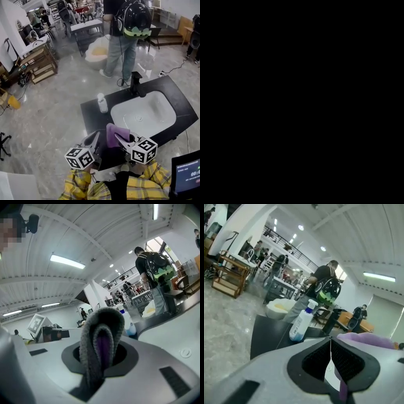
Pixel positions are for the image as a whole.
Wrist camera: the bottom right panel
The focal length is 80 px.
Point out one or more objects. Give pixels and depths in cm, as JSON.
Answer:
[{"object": "soap dispenser", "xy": [301, 320], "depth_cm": 26.5}]

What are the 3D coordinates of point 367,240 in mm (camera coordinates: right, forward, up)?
(1514, 1149, 1728)

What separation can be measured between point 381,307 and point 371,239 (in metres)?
3.311

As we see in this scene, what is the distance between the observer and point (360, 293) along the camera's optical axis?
3596mm

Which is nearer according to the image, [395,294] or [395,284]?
[395,284]

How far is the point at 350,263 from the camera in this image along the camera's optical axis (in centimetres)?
249.3

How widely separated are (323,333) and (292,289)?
202.7 centimetres

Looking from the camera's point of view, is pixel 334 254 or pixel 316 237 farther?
pixel 334 254

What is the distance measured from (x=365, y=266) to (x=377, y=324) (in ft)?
9.371

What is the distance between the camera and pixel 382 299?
2540mm

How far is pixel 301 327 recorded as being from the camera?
0.266 m

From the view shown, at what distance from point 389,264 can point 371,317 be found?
2.782 metres

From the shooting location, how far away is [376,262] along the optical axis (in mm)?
1542

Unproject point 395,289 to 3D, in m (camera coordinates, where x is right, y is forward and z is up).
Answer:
(3.792, 1.665, 0.618)

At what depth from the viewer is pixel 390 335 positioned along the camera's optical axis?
1.808 metres

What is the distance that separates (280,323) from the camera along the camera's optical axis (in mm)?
374

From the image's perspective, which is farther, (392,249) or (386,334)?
(386,334)

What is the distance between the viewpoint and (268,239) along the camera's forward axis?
5.487 metres
